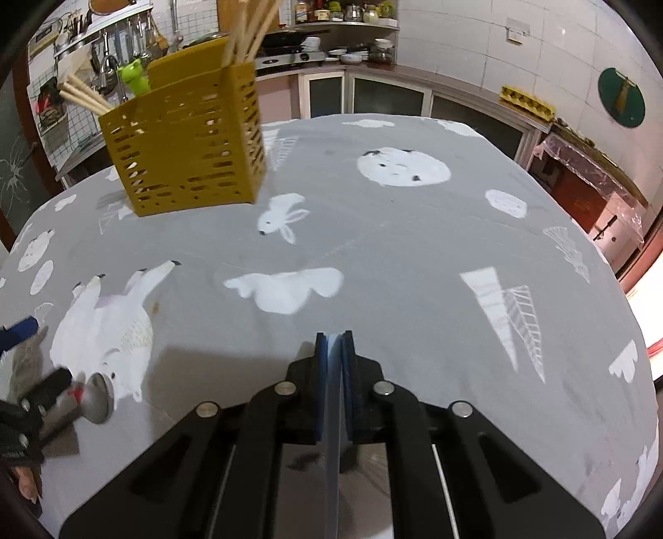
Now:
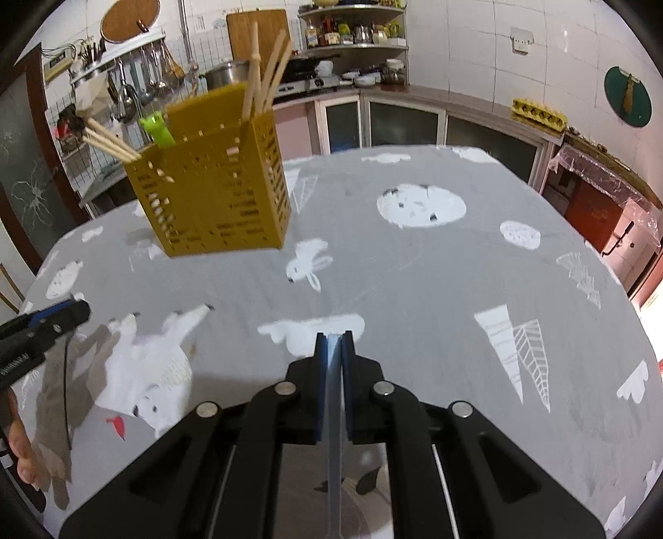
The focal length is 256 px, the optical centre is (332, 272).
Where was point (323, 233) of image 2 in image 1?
[300, 188]
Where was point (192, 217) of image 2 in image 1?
[164, 171]
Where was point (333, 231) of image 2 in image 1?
[310, 186]
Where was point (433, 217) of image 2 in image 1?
[416, 178]
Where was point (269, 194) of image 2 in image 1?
[244, 144]
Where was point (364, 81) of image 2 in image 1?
[350, 57]
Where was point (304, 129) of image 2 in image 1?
[286, 102]
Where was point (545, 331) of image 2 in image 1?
[536, 299]
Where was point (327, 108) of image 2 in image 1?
[311, 82]
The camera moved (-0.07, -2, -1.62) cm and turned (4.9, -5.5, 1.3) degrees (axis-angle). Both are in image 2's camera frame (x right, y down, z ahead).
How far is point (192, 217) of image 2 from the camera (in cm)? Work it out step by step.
Match in image 1: (164, 171)
Lens distortion: too large to triangulate
Depth ≈ 22.9 cm
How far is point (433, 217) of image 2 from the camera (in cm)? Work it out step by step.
Match in image 1: (416, 178)
Lens distortion: too large to triangulate
Depth ≈ 26.7 cm
